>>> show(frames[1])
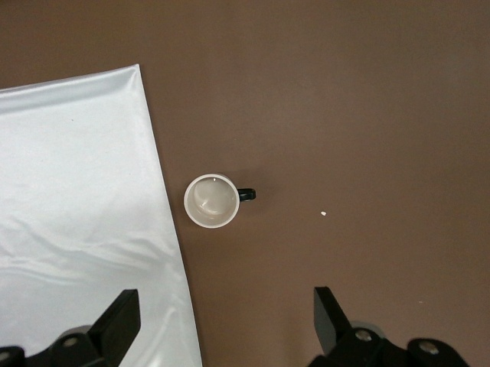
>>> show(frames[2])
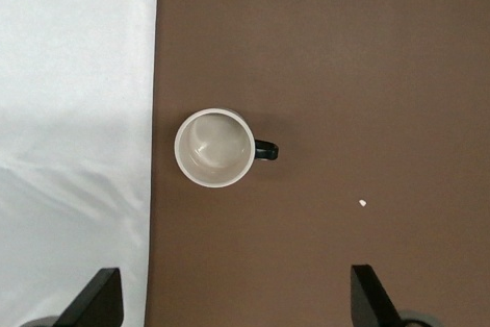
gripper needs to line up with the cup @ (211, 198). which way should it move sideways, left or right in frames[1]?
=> left
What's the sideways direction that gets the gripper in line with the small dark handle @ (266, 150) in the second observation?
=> right
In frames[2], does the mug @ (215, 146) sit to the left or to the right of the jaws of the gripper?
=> left
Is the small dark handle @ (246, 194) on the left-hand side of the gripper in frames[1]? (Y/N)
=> N
